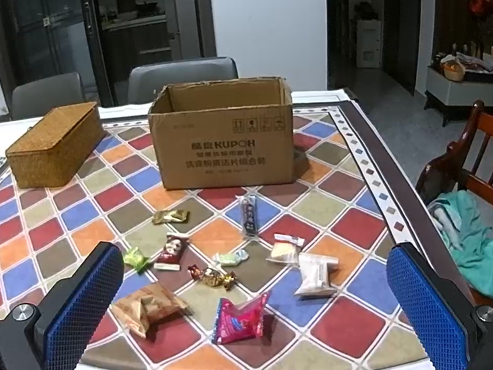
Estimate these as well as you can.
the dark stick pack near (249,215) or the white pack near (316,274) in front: white pack
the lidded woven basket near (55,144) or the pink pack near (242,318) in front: pink pack
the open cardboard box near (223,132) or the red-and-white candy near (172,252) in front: red-and-white candy
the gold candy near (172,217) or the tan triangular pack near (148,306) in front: tan triangular pack
